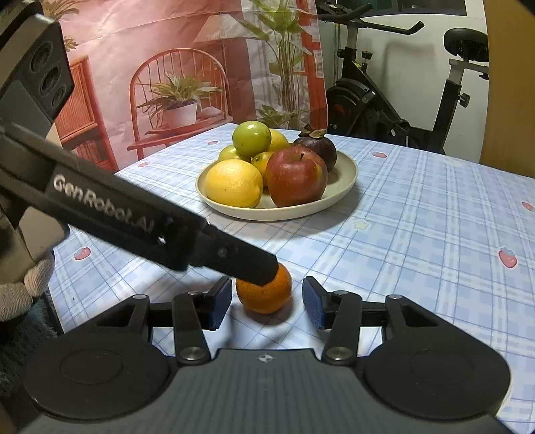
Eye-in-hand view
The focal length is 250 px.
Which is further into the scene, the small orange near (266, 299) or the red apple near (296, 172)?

the red apple

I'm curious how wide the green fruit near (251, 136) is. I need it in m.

0.047 m

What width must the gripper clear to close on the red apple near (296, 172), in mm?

60 mm

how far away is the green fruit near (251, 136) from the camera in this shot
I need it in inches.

11.2 in

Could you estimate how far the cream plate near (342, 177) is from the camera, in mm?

304 mm

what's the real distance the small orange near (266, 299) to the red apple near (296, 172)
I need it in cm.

12.5 cm

